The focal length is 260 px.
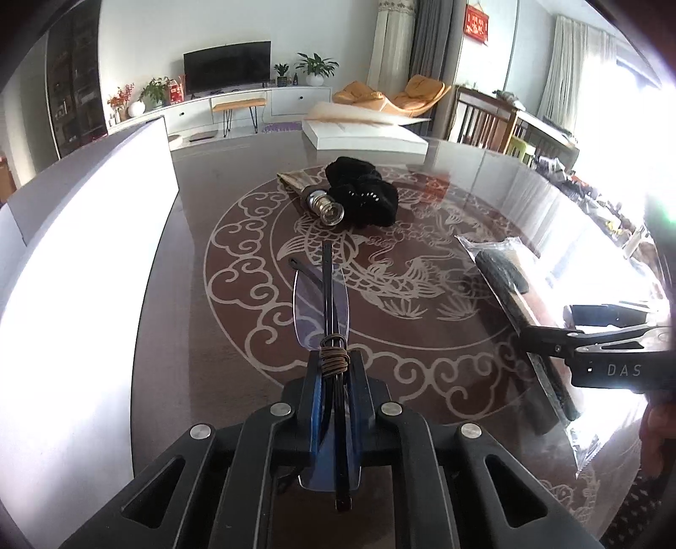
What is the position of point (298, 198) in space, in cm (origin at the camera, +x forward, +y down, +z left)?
(25.4, -9.6, 3.3)

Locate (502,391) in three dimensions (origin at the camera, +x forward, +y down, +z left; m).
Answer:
(0.136, 0.065, -0.113)

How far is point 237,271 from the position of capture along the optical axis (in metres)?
0.183

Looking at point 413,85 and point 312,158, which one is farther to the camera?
point 413,85

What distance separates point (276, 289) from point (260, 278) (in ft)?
0.055

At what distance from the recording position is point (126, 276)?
0.441 ft

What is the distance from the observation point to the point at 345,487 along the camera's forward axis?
78mm

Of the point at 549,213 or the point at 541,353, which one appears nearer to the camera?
the point at 541,353

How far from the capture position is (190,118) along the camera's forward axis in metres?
1.835

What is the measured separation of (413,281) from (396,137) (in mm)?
314

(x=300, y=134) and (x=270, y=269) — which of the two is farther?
(x=300, y=134)

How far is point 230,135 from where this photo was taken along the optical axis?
1.890 m

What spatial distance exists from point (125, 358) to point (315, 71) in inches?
111.85

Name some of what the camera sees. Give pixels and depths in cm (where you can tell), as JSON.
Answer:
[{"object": "round glass table", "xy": [211, 203]}, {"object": "white flat box", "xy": [363, 135], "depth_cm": 35.8}]

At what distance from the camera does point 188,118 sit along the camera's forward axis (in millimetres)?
1825

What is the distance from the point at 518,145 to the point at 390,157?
202.4cm

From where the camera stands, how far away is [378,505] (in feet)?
0.309

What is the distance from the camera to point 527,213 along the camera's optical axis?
317 millimetres
